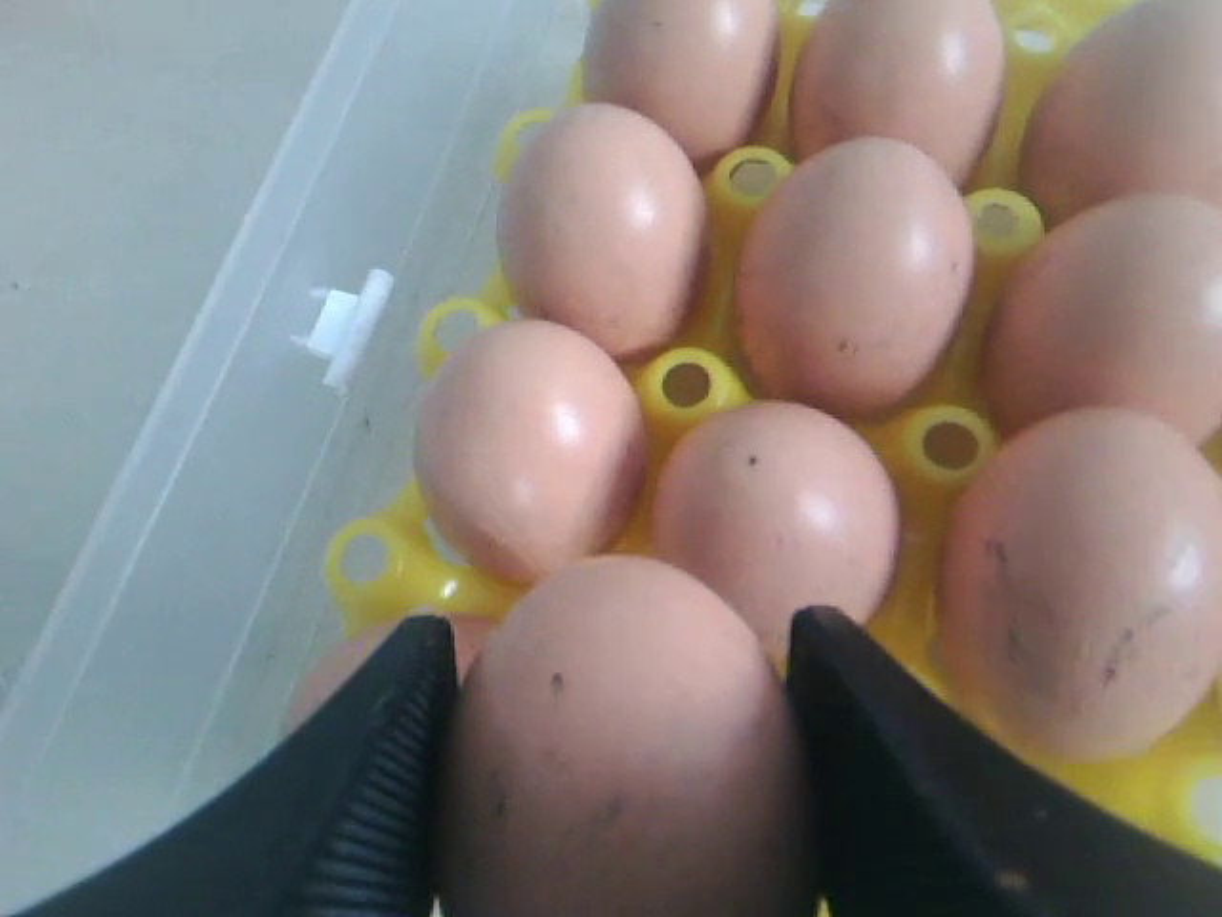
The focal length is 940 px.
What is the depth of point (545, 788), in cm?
8.9
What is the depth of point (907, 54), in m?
0.171
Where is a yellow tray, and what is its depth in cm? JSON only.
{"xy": [930, 447], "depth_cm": 16.6}
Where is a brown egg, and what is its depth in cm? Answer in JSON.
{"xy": [1079, 606], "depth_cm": 13.4}
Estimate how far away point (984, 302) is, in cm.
17.2
